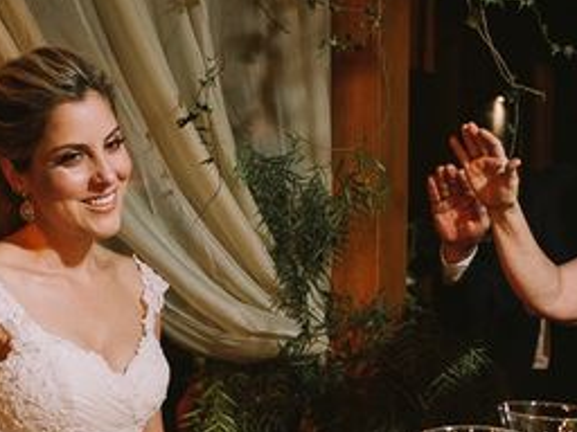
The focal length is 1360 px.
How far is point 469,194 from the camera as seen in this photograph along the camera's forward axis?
2.99m

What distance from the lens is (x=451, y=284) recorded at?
10.7 ft

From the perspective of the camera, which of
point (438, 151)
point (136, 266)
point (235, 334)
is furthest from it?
point (438, 151)

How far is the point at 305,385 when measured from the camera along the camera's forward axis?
3.16 m

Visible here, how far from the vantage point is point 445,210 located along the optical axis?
303 cm

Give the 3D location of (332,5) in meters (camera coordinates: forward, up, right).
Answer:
(3.23, 0.49, 0.10)

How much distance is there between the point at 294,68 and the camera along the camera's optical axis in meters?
3.25

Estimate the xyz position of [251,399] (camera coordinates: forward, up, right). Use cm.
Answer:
(313, -42, -9)

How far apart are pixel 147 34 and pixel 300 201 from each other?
0.56 metres

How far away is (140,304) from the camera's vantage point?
255 cm

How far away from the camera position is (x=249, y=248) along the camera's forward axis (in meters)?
3.08

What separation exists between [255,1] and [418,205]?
2.36 metres

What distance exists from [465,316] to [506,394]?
0.21 meters

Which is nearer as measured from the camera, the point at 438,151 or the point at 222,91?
the point at 222,91

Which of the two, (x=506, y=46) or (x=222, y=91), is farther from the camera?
(x=506, y=46)

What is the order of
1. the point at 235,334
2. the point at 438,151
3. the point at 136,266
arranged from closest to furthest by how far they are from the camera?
1. the point at 136,266
2. the point at 235,334
3. the point at 438,151

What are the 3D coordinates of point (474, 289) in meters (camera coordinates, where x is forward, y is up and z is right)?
(3.29, -0.18, 0.45)

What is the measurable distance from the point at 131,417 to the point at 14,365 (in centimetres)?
24

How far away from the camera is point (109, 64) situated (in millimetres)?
2854

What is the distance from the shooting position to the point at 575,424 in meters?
1.69

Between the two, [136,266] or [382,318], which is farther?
[382,318]

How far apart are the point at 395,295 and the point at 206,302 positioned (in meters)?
0.54

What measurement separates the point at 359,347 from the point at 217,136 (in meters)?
0.61
